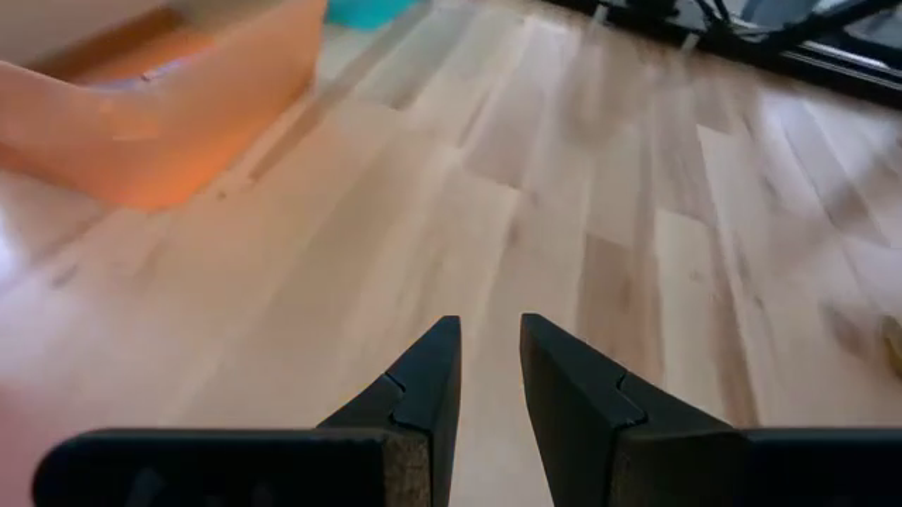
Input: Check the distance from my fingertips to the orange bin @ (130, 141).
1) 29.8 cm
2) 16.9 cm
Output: 2)
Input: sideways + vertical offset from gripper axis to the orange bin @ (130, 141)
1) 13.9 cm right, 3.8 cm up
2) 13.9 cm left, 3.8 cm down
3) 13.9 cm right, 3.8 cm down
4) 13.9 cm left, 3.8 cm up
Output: 4)
